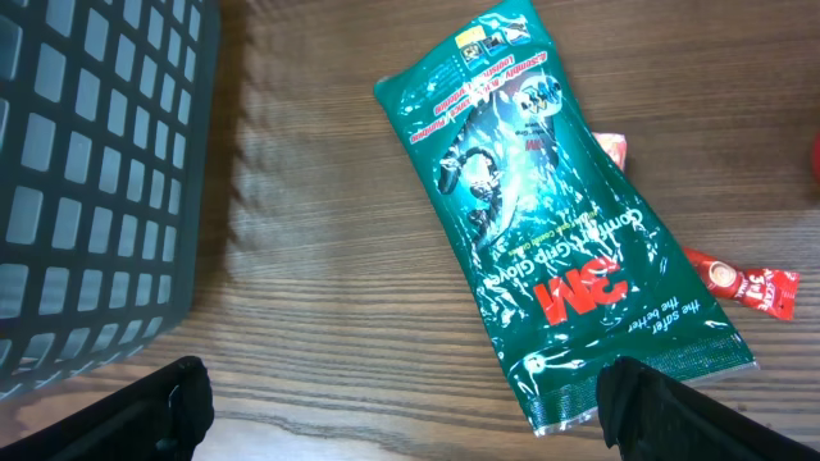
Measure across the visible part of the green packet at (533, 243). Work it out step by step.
Actual size ≈ 12.8 cm
Edge pixels: (469, 284), (629, 183)
Apparent size = √((629 − 469)² + (284 − 183)²) = 189 px
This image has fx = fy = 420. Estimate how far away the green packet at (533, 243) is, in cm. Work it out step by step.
Distance = focal length × actual size ÷ apparent size = 420 × 12.8 ÷ 189 = 28.4 cm
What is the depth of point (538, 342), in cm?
28.6
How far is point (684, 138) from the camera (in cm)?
32.0
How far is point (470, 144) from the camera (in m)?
0.310
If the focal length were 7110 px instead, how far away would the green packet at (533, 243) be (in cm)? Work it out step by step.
Distance = focal length × actual size ÷ apparent size = 7110 × 12.8 ÷ 189 = 481.5 cm
